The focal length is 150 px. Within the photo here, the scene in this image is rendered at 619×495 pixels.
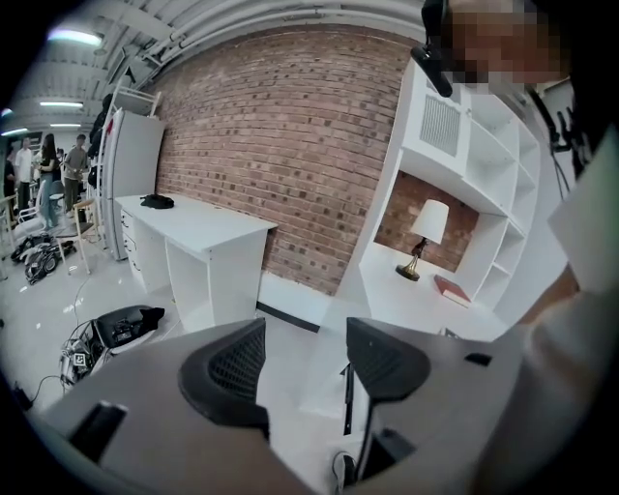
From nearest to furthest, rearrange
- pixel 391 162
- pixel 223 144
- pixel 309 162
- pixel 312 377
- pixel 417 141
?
pixel 417 141 < pixel 391 162 < pixel 312 377 < pixel 309 162 < pixel 223 144

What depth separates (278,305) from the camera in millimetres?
1131

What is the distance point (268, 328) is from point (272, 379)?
1.293ft

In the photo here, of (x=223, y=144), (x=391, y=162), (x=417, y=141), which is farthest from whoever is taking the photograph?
(x=223, y=144)

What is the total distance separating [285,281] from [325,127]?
42.80 inches

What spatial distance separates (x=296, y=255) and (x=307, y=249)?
91mm

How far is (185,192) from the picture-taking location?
1.10m

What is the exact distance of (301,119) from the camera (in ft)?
2.48

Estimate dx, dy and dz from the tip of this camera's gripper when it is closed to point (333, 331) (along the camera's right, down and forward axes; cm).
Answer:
(11.1, 36.2, 53.4)

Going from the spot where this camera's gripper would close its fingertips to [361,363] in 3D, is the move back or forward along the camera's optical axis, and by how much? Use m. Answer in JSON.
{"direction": "back", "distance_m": 0.036}

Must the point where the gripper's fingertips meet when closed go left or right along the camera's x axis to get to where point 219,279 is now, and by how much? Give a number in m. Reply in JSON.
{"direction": "left", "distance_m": 0.397}

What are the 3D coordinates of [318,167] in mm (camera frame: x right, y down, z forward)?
(61, -476, 825)

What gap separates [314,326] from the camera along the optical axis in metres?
1.10

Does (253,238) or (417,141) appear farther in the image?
(253,238)

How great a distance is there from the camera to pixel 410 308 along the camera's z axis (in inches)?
15.44

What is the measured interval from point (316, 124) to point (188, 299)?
4.094ft

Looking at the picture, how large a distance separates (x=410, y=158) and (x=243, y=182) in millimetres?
1019

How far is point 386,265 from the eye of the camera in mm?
721

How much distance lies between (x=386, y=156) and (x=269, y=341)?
1.40 metres

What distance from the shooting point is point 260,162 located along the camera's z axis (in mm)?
890

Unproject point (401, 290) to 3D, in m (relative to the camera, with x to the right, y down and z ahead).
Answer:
(0.361, 0.174, 0.497)

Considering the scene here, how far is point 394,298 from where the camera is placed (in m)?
0.43

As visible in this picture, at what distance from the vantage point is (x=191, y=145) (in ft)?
3.16

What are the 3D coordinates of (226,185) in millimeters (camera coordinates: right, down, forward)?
(-627, -467, 989)

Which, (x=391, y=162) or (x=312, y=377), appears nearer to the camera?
(x=391, y=162)

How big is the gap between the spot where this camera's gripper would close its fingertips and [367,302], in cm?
33.4

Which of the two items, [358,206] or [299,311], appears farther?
[299,311]
